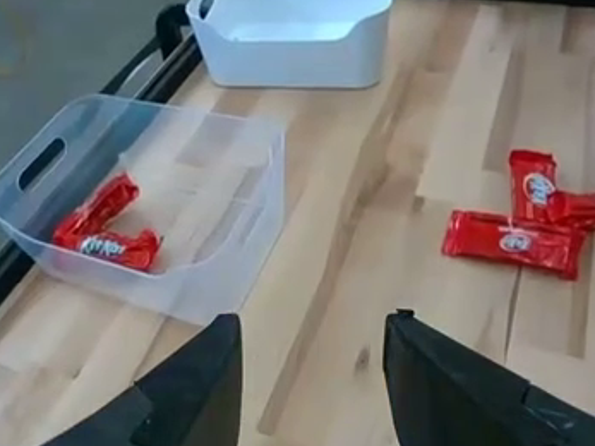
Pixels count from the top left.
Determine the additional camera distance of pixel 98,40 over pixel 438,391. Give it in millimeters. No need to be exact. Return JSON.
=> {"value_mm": 2391}
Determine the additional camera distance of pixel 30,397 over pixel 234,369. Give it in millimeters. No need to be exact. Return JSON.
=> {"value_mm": 273}
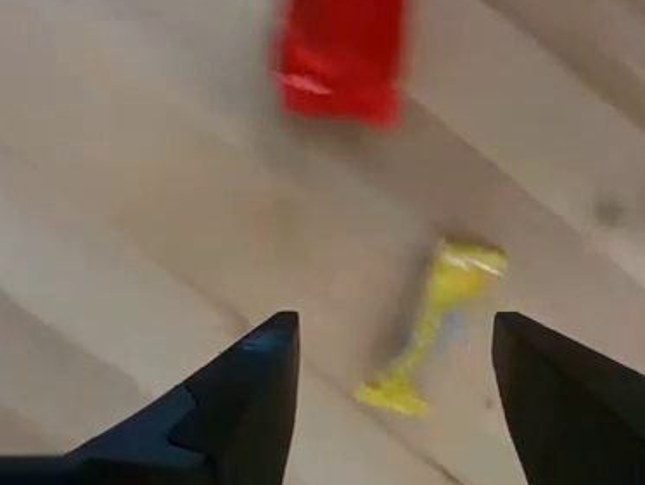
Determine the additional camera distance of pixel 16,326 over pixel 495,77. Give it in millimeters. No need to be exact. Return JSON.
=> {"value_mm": 55}
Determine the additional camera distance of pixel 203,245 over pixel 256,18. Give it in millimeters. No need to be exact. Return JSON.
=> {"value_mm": 28}
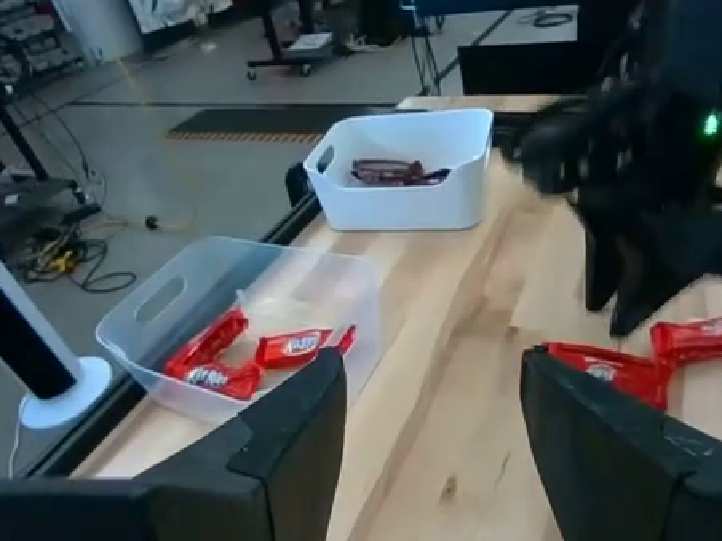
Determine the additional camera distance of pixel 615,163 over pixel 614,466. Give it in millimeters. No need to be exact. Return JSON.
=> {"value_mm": 195}
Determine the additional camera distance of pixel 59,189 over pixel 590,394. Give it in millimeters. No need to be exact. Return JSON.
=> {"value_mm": 3058}
